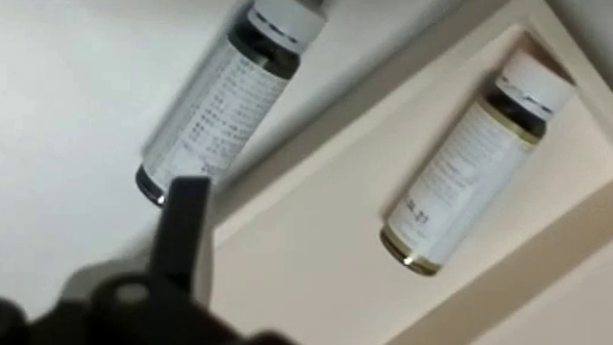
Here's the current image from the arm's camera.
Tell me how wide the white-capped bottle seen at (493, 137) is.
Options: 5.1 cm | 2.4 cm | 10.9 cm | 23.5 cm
2.4 cm

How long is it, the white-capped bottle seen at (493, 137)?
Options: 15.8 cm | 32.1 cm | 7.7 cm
7.7 cm

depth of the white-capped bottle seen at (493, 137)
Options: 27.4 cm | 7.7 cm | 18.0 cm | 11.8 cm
27.4 cm

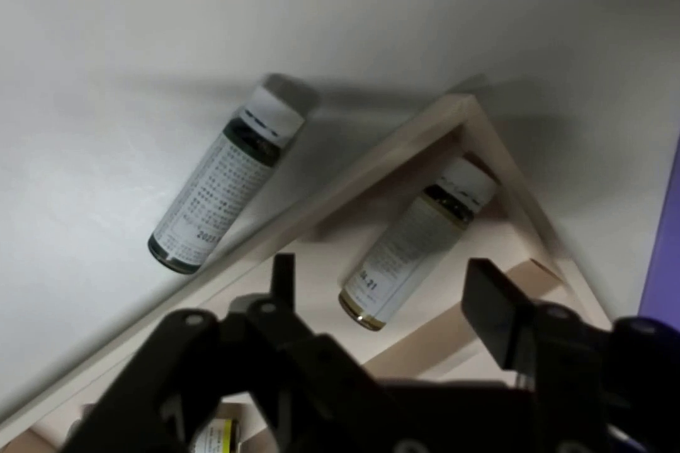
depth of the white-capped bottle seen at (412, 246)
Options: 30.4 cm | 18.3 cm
18.3 cm

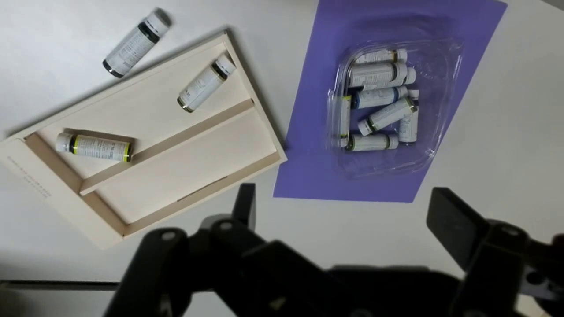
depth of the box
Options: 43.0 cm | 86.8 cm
43.0 cm

